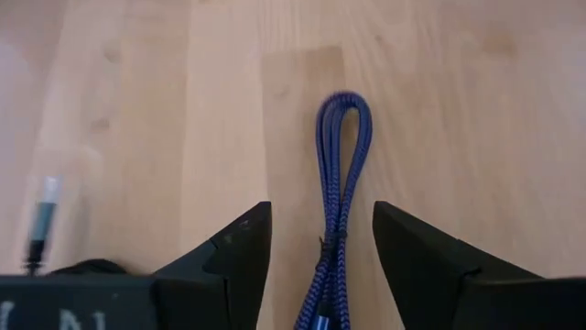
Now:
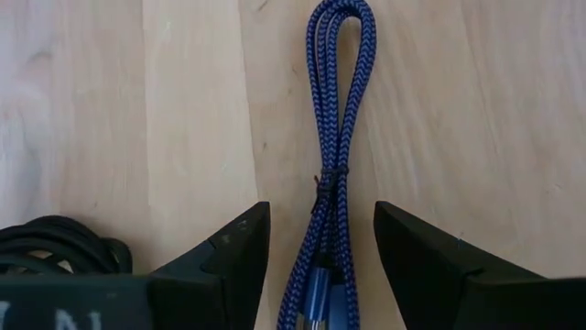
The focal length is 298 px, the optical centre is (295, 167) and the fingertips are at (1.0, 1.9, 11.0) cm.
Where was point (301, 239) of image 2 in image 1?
[306, 290]
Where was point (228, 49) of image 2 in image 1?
[252, 125]
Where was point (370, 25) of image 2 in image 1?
[367, 116]
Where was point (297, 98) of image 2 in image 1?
[306, 171]
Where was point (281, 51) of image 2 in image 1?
[295, 131]
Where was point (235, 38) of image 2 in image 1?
[259, 117]
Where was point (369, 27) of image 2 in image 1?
[366, 120]
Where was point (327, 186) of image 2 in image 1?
[329, 246]
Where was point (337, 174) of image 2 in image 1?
[337, 238]
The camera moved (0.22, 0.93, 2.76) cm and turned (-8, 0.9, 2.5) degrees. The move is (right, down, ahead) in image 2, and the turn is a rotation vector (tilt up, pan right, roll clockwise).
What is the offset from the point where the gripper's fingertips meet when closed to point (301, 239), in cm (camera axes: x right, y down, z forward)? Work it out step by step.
In image 1: (306, 290)
Lens distortion: small
Without the rotation = (306, 290) rotated by (8, -0.9, -2.5) degrees = (305, 243)
Parallax in x = 305 − 301 = 4 px, too small to triangulate
Estimated depth ≈ 11.5 cm
Right of the camera = (x − centre x) × depth / focal length = (301 − 295) × 11.5 / 298 = 0.2 cm
Down from the camera = (y − centre y) × depth / focal length = (239 − 167) × 11.5 / 298 = 2.8 cm
Offset = (right, down, depth) − fingertips = (0.2, 2.8, 11.5) − (1.0, 1.9, 11.0) = (-0.8, 0.9, 0.5) cm
Between the fingers? yes
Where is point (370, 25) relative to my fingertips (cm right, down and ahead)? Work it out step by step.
In image 1: (367, 116)
Lens distortion: small
Without the rotation = (367, 116) rotated by (8, -0.9, -2.5) degrees = (361, 69)
Parallax in y = 69 − 25 = 44 px
Pixels from centre = 69 − 167 = -98 px
Depth = (focal length × move down − pixels from centre × move ahead) / parallax = (298 × 0.93 − (-98) × 2.76) / 44 = (277.14 − (-270.48)) / 44 = 547.62 / 44 = 12.4 cm
Right of the camera = (x − centre x) × depth / focal length = (370 − 295) × 12.4 / 298 = 3.1 cm
Down from the camera = (y − centre y) × depth / focal length = (25 − 167) × 12.4 / 298 = -5.9 cm
Offset = (right, down, depth) − fingertips = (3.1, -5.9, 12.4) − (1.0, 1.9, 11.0) = (2.1, -7.8, 1.4) cm
Between the fingers? no
